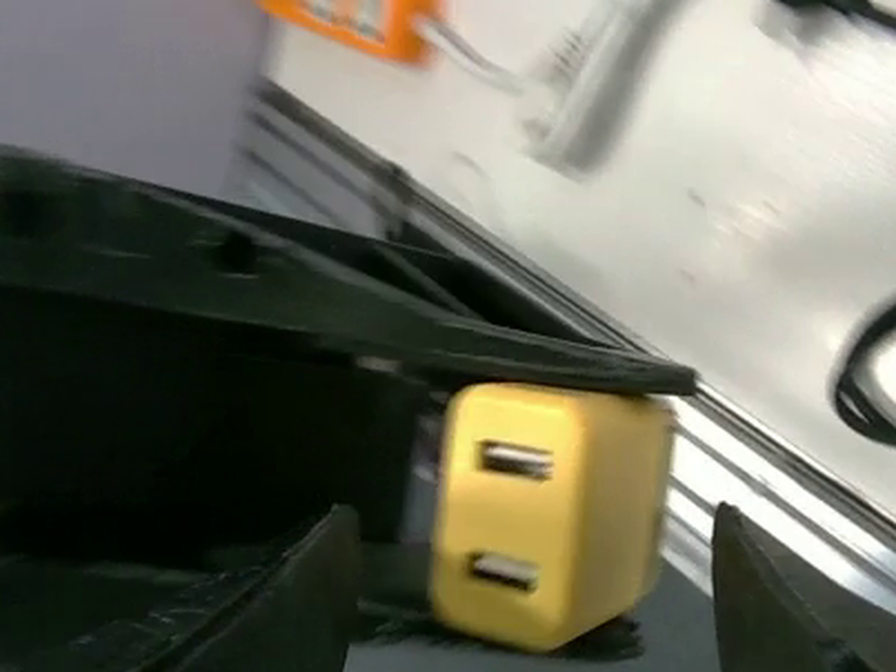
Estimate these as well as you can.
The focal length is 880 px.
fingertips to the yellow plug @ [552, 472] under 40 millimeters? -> yes
